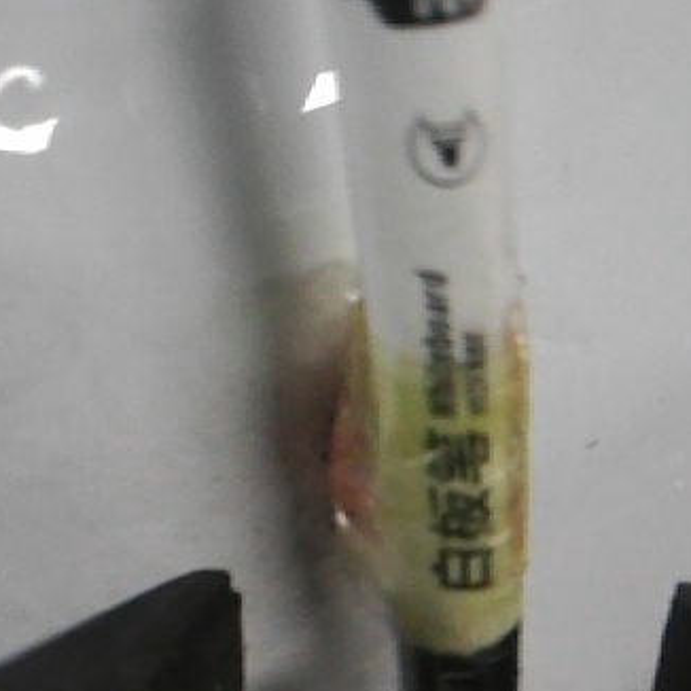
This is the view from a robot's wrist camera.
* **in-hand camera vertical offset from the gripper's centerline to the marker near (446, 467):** 2.7 cm up
